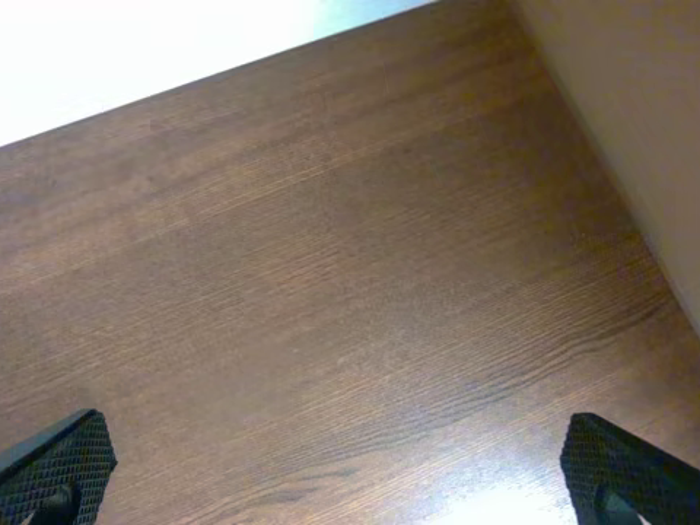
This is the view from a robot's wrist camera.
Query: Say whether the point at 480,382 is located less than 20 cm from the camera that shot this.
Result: no
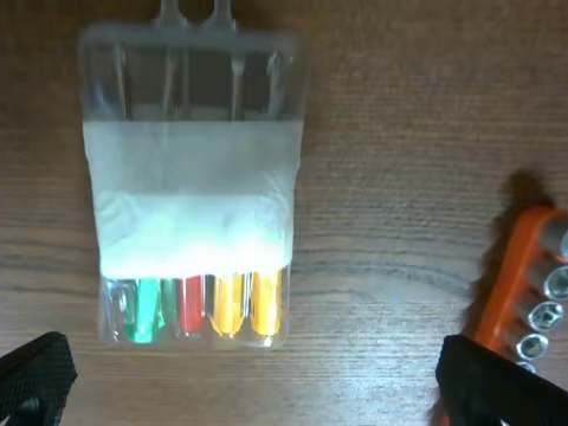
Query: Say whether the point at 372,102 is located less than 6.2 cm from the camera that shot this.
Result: no
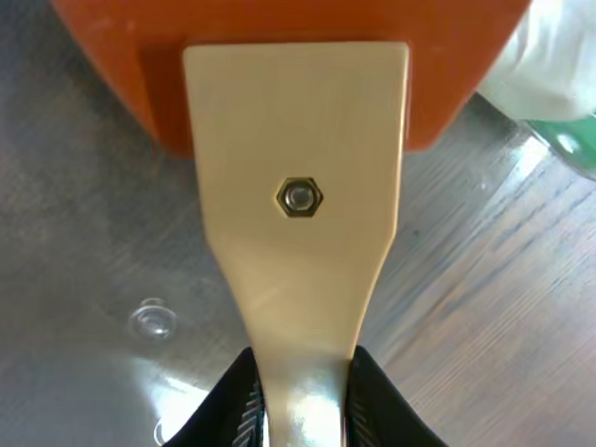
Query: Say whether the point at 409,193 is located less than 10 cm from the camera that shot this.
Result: no
